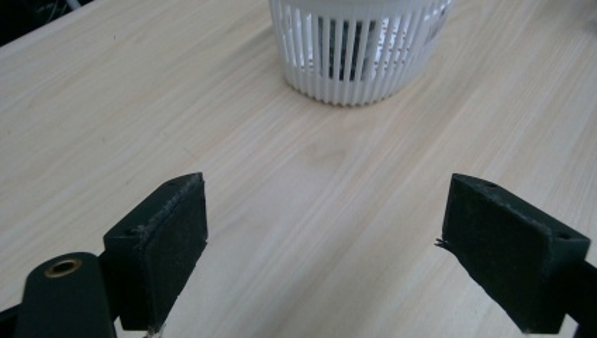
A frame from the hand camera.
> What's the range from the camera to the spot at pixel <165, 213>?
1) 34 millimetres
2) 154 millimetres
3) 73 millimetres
3)
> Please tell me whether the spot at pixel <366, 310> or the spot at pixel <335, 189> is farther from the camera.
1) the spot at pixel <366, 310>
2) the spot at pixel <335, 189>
2)
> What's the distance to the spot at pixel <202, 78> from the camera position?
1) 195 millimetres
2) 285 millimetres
2)
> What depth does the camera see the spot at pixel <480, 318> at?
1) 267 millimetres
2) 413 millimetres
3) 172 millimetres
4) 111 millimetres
3)
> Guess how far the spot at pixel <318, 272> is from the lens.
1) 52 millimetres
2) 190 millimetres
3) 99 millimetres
2)
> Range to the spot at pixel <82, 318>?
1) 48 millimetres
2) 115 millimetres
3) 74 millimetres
1)
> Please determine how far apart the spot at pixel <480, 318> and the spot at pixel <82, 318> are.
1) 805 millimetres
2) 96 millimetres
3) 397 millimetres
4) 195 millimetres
4)
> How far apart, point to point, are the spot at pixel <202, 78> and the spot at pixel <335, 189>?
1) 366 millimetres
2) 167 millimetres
2)
